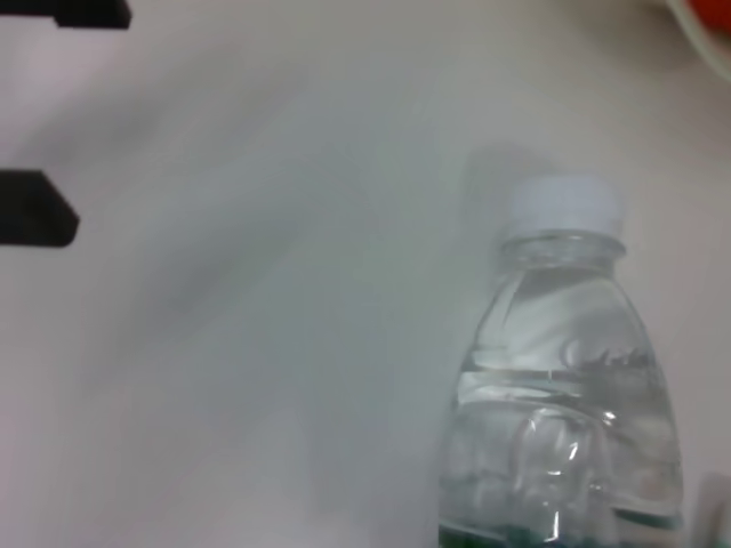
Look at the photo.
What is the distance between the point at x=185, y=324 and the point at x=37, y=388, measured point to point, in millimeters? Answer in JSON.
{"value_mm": 57}
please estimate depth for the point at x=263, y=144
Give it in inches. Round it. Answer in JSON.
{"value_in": 10}
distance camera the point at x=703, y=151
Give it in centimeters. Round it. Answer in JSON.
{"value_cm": 23}
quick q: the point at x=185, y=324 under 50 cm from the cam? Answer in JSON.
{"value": true}
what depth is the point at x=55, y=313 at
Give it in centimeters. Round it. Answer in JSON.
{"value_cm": 25}
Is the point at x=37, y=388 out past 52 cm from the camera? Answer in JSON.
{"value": false}
